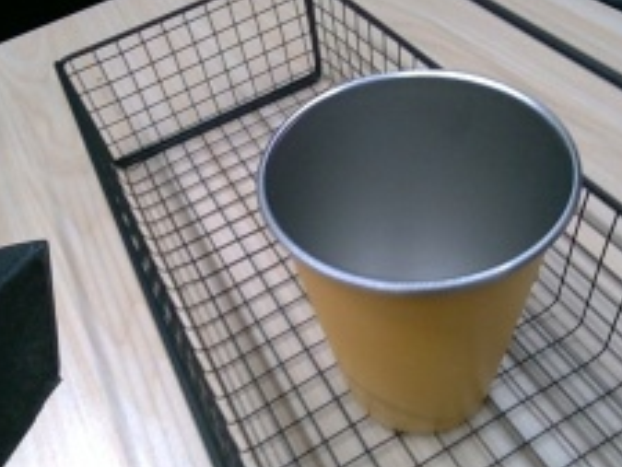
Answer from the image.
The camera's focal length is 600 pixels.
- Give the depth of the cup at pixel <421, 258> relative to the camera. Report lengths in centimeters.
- 24.4 centimeters
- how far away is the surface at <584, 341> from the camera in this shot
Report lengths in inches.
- 9.8 inches
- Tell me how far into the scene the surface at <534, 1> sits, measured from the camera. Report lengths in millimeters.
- 416 millimeters
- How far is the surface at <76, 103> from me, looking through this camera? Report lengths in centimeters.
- 27.0 centimeters
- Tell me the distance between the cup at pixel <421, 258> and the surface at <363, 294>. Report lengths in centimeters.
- 10.4 centimeters
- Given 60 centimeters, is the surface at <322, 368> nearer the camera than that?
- yes
